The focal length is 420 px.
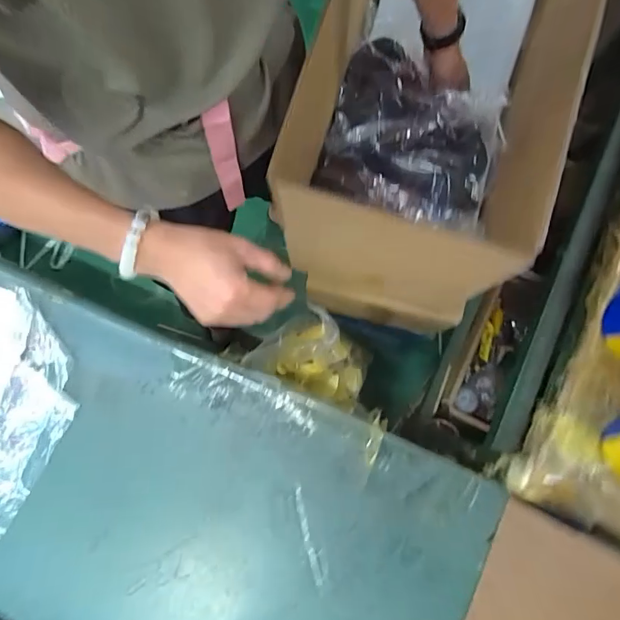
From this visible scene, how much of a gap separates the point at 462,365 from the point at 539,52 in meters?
0.774

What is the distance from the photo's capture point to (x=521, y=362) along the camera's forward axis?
2.449 feet

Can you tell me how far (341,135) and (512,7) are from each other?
39.6 cm

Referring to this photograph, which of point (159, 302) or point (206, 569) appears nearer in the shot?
point (206, 569)

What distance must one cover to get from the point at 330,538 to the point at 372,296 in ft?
1.389

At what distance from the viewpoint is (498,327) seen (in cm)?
134.5

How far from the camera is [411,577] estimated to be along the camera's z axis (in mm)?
617

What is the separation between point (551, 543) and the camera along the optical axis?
512mm

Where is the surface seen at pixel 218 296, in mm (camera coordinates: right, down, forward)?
(-83, -12, 381)

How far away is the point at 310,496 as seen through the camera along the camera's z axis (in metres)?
0.626

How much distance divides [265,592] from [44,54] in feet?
2.264

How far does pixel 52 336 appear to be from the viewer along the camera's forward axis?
65.3 centimetres

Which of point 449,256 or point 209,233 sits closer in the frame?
point 209,233

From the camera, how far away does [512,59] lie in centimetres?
75.2

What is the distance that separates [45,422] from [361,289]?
0.570 m

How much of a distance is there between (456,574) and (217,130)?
2.261 ft

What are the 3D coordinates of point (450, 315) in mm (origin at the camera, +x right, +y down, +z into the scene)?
(258, 9, 773)

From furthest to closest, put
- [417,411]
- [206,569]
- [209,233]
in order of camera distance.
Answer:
1. [417,411]
2. [206,569]
3. [209,233]

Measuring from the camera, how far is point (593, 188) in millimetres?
793

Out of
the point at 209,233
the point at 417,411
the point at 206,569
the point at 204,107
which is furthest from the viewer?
the point at 417,411

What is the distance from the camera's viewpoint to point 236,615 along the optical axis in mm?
590

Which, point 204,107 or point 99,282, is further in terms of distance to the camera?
point 99,282

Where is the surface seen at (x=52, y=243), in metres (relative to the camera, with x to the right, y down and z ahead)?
(-0.886, -0.229, 1.446)
